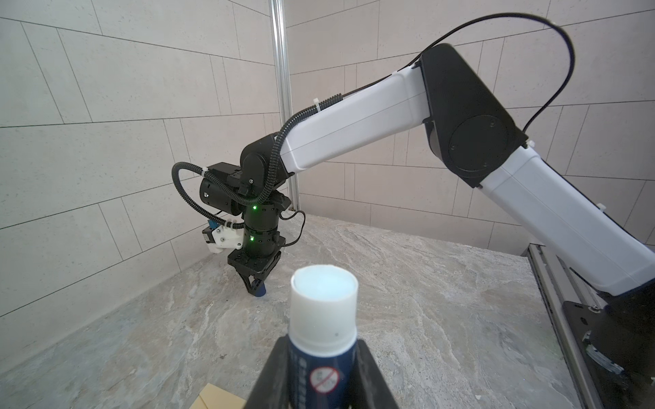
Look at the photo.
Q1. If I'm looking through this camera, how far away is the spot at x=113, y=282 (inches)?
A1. 18.9

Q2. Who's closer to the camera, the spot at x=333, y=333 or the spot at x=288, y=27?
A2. spot at x=333, y=333

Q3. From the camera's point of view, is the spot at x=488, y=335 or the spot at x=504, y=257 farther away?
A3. spot at x=504, y=257

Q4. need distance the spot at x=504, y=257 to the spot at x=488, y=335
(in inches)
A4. 10.1

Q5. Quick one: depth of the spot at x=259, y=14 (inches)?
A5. 26.4

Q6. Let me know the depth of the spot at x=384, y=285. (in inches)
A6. 18.7

